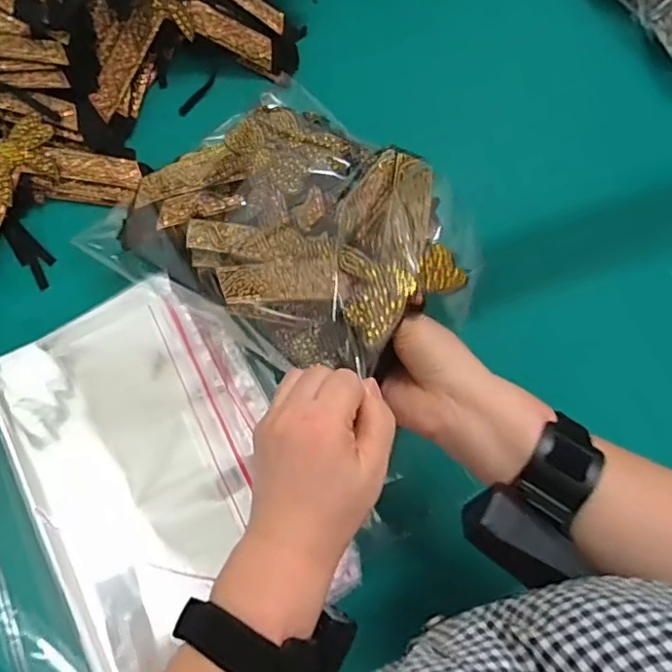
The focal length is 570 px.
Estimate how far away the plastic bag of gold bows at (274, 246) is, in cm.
46.2
